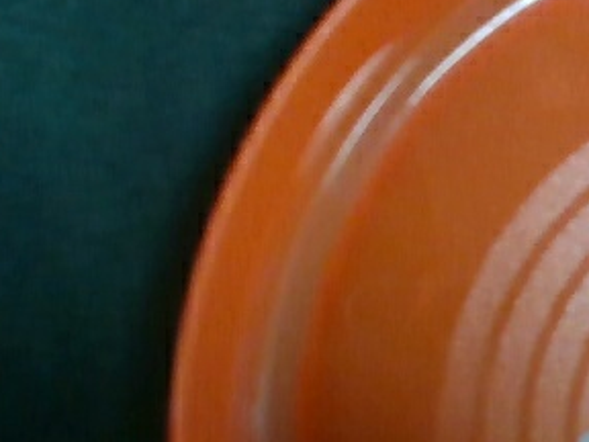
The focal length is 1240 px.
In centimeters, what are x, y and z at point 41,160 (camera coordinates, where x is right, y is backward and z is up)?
(-3.7, -18.6, 0.9)

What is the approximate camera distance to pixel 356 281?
18.2cm

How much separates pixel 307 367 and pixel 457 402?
23mm

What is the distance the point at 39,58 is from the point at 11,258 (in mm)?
30

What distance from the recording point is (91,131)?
186 millimetres

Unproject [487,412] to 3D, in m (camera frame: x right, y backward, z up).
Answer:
(0.029, -0.181, -0.028)

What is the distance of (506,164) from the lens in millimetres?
182

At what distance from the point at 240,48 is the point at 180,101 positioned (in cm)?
1.2

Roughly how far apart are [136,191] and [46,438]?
0.039 metres

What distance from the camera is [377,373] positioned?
0.595 feet

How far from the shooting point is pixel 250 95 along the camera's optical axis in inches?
7.31

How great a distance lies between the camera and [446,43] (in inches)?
7.13

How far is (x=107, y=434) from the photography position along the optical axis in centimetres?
18.4

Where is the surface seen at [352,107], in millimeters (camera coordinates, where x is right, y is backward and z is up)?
(8, -179, 16)

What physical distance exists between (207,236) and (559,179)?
52 millimetres

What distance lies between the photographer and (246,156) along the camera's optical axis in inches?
6.85

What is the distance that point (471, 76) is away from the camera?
7.19 inches

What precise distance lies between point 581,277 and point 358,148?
0.125ft
